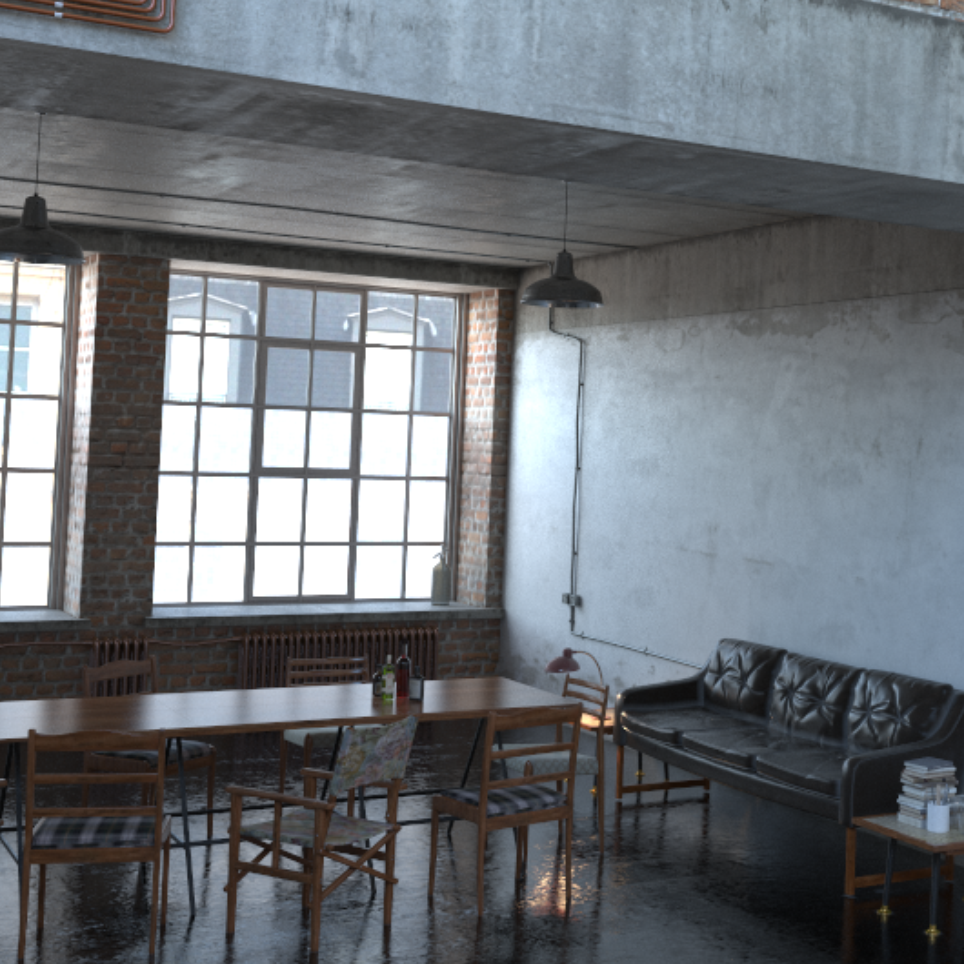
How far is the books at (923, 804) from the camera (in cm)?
822.7
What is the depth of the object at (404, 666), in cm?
886.7
